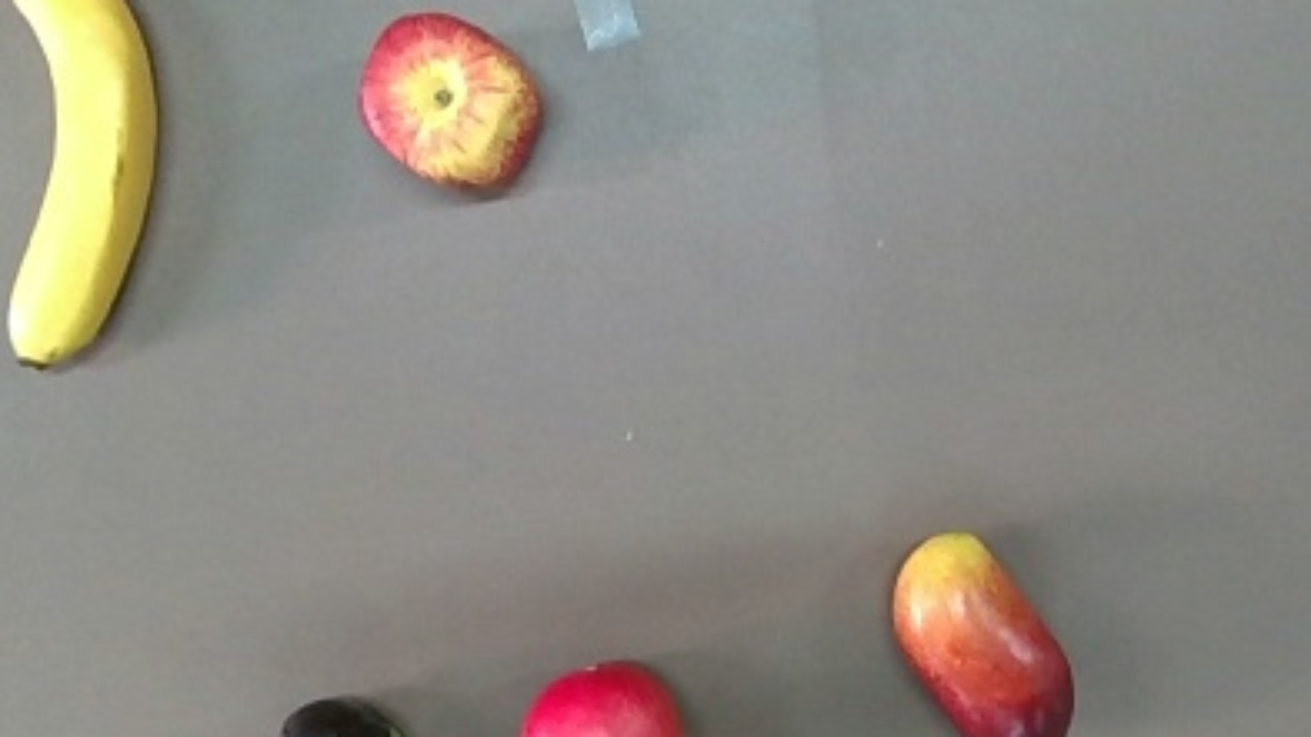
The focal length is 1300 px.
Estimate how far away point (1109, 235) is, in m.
0.601
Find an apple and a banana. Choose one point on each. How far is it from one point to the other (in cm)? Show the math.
Apple: at (452, 101), depth ≈ 52.6 cm
Banana: at (78, 141), depth ≈ 55.6 cm
Offset in the image plane ≈ 16.9 cm
Depth offset = 55.6 − 52.6 = 3.0 cm
Straight-line distance = √(offset in the image plane² + depth offset²) = √(16.9² + 3.0²) = 17.2 cm
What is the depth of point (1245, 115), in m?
0.589
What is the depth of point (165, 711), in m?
0.648
